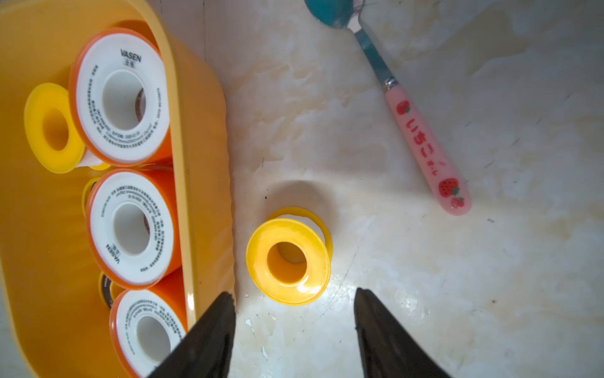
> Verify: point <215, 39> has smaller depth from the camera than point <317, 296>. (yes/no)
No.
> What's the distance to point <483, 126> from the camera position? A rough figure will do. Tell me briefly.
It's roughly 13 cm from the lens.
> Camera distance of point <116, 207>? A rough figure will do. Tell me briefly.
It's roughly 14 cm from the lens.
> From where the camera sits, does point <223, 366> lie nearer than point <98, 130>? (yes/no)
Yes.
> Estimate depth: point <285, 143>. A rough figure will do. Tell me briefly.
Approximately 16 cm.
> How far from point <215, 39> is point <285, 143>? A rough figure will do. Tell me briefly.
Looks like 9 cm.
